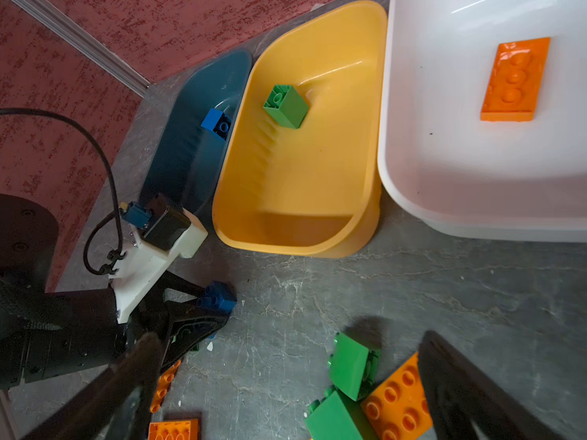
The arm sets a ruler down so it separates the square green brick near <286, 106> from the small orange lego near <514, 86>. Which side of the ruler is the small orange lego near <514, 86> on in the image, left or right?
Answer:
Right
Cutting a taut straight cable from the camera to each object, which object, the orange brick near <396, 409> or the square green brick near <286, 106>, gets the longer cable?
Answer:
The square green brick
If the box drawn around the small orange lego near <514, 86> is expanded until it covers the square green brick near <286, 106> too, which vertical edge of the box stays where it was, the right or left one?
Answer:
Right
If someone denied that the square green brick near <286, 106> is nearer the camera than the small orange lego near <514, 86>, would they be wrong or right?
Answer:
Right
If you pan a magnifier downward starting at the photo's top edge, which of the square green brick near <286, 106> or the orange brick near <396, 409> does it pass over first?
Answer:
The square green brick
